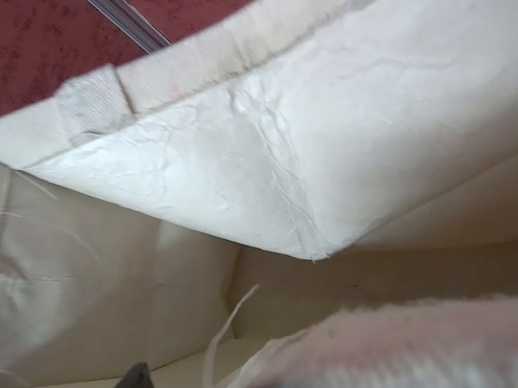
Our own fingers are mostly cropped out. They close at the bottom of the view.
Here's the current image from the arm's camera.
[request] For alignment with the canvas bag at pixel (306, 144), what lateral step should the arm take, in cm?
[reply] Right 2.3 cm.
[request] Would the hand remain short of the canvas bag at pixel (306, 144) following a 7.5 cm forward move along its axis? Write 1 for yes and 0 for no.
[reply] 1
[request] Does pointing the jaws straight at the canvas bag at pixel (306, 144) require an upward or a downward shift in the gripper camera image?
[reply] Up.
